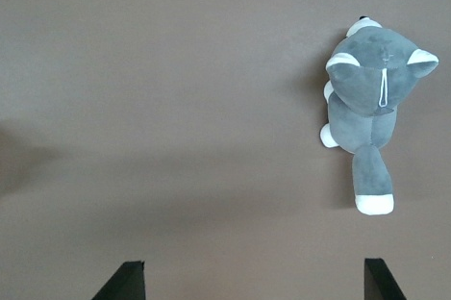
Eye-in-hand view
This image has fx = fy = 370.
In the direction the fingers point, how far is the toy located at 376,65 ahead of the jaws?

30.0 centimeters.

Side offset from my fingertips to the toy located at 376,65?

Right: 13.1 centimeters.

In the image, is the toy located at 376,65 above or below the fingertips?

Above.

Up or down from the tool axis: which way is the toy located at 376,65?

Up.

